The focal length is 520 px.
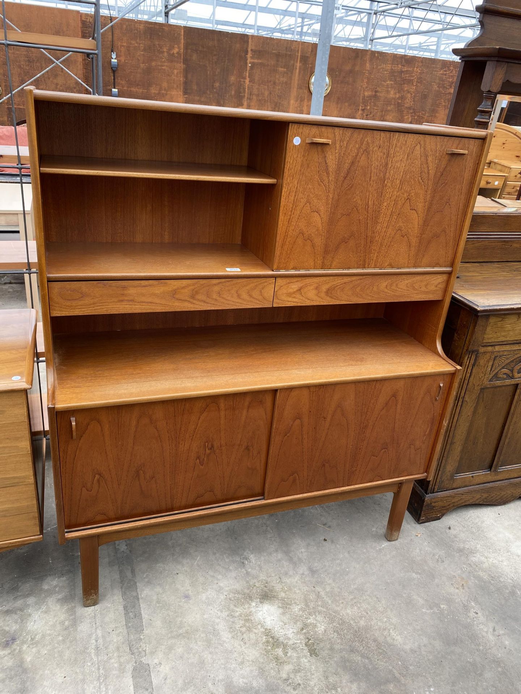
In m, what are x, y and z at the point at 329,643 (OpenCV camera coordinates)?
(0.23, 1.00, 1.75)

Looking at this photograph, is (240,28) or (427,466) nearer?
(427,466)

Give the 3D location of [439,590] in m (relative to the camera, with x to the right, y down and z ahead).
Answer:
(0.69, 0.94, 2.01)

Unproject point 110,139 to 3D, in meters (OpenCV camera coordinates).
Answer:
(-0.50, -0.69, 1.74)

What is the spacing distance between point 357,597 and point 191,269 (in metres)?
1.35

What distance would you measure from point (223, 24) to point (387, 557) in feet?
37.2

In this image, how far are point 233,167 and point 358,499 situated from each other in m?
1.60

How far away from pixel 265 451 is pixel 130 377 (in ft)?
1.76

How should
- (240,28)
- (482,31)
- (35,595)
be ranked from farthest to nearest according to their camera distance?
(240,28) → (482,31) → (35,595)

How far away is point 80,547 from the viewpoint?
1.68 m

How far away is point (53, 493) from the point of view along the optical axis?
2318 millimetres

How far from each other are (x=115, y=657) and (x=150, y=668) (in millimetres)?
121

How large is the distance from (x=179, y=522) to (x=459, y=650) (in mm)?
1059

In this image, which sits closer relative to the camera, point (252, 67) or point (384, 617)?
point (384, 617)

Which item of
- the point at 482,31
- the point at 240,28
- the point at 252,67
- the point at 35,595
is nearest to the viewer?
the point at 35,595

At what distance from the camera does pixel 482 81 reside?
2.25 metres

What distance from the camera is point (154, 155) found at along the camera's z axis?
71.3 inches

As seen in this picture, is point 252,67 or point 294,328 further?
point 252,67

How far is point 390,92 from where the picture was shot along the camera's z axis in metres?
8.33

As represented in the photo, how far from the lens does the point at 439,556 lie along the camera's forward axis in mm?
2170

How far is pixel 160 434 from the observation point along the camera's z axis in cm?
163

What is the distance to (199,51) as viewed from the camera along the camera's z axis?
693cm

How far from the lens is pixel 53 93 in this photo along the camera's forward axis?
1264mm
